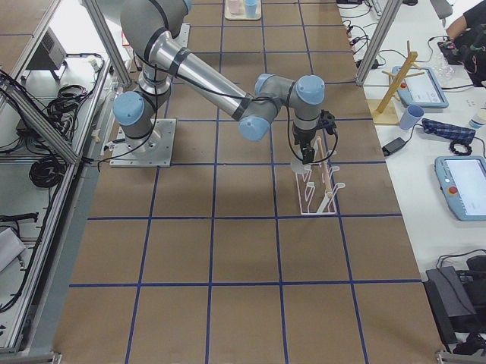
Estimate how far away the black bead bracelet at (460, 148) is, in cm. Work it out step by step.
Physical size ≈ 9.6 cm
Edge pixels: (450, 146), (471, 151)
Size in pixels = √((471 − 450)² + (151 − 146)²) = 22 px
Focal length ≈ 280 px
Depth = focal length × physical size ÷ size in pixels = 280 × 9.6 ÷ 22 = 122.2 cm
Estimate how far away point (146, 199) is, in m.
1.10
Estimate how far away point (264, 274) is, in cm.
95.7
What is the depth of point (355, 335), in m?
0.87
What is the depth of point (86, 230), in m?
1.03
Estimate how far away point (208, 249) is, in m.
1.00
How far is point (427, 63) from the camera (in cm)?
159.0
